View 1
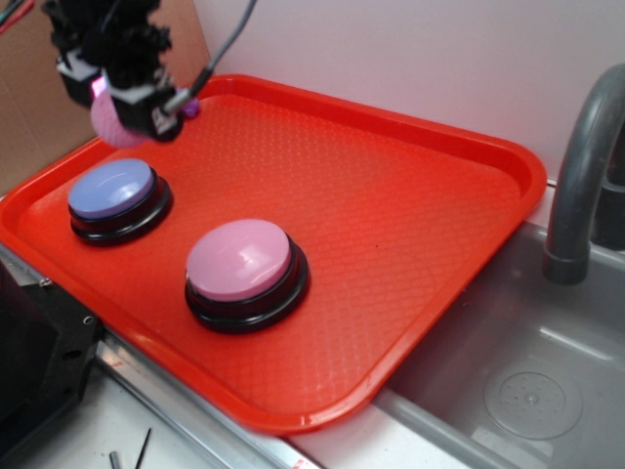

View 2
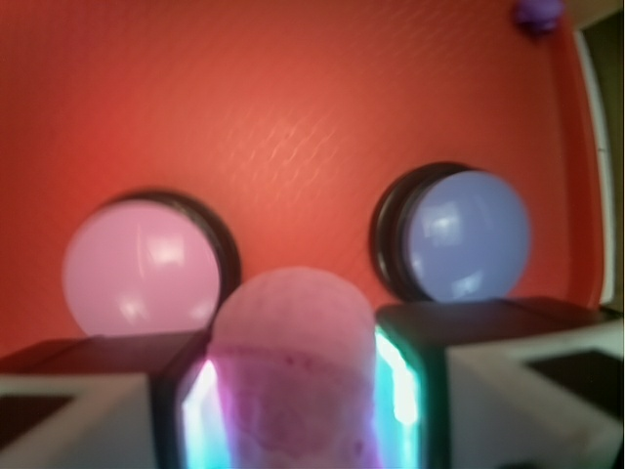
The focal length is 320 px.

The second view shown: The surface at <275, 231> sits 18.2 cm from the camera.
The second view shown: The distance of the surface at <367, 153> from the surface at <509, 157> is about 9.7 cm.
